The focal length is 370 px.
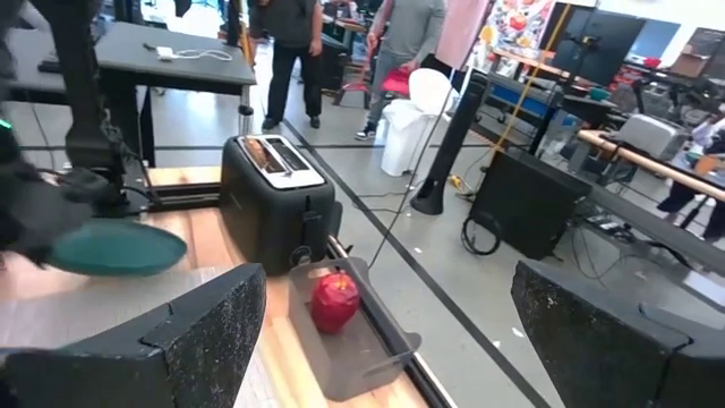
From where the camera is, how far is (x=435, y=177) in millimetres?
2703

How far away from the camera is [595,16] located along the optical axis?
8.027 ft

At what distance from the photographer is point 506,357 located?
1.693 meters

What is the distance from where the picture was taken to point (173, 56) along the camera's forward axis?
1185mm

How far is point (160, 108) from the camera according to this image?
3.227 m

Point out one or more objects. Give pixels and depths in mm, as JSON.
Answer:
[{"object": "table", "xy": [193, 61], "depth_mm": 1203}]

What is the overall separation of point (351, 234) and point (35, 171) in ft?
6.289

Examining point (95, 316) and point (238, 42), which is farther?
point (238, 42)

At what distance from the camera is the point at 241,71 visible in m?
1.230

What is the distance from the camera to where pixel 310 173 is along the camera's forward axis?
0.635 m

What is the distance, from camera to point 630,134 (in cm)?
221.5

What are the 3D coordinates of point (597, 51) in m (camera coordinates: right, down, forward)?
(1.638, -1.063, 2.495)

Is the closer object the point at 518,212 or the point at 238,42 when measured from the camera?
the point at 238,42

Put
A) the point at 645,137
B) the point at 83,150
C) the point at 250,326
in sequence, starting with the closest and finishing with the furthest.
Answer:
the point at 250,326 < the point at 83,150 < the point at 645,137

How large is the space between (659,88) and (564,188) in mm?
1344

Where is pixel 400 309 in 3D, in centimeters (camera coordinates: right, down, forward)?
(20.3, 50.7, 180.3)

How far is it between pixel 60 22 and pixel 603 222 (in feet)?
9.780

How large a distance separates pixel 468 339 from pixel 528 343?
32.4 centimetres
